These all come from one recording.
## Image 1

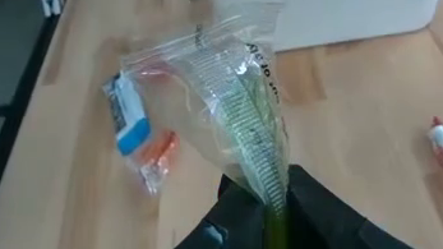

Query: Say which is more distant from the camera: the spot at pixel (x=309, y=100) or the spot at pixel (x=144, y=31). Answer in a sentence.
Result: The spot at pixel (x=144, y=31) is farther.
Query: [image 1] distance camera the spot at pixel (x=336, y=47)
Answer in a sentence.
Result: It's about 353 mm away.
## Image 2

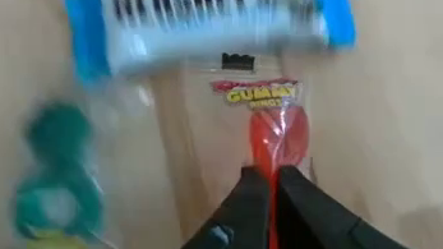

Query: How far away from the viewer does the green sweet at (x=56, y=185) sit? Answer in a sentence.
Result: It's about 121 mm away.
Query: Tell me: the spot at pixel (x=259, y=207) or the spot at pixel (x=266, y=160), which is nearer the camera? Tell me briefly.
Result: The spot at pixel (x=259, y=207), by the look of it.
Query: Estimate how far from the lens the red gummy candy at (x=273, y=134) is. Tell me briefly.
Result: 123 mm from the camera.
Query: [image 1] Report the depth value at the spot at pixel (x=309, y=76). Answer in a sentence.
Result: The spot at pixel (x=309, y=76) sits about 340 mm away.
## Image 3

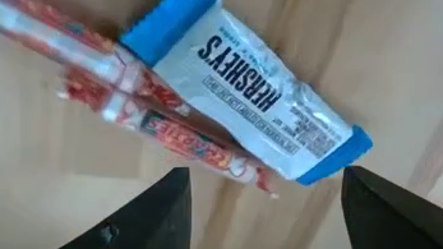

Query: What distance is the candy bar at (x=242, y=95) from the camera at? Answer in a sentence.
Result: It's 135 mm away.
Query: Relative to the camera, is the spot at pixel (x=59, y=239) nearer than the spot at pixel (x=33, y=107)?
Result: no
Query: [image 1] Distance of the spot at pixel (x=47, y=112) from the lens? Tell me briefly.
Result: Approximately 392 mm.
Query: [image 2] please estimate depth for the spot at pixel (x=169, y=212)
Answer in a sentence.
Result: The spot at pixel (x=169, y=212) sits about 127 mm away.
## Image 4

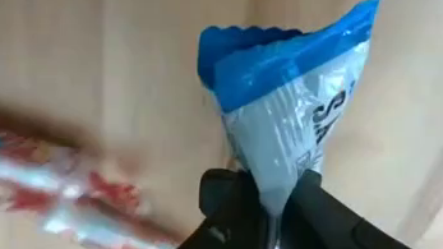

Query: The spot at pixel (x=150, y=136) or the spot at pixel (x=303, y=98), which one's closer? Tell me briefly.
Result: Looks like the spot at pixel (x=303, y=98).
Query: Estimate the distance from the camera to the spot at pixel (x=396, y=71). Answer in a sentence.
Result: The spot at pixel (x=396, y=71) sits about 118 mm away.
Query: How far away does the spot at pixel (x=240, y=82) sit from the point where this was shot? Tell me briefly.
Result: Roughly 76 mm from the viewpoint.
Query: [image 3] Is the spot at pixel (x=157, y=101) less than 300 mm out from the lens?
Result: yes
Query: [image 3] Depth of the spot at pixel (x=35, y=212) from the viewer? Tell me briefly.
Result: About 179 mm from the camera.
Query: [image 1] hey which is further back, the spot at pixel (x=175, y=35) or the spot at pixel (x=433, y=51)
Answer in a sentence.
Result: The farther one is the spot at pixel (x=175, y=35).
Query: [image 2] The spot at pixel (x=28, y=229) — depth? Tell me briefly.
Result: Approximately 116 mm.
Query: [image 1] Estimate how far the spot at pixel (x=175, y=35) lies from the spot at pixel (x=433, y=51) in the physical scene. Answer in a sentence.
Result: I get 238 mm.
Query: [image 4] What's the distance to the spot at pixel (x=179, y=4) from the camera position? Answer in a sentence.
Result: I'd estimate 96 mm.
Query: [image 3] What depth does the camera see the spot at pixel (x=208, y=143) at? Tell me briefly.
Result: 150 mm from the camera.
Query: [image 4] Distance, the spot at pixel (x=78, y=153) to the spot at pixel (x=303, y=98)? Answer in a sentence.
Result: It's about 69 mm.
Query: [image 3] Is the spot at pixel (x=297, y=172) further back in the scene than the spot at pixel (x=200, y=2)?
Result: yes
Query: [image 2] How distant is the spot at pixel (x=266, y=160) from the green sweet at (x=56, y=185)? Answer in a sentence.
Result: I get 60 mm.
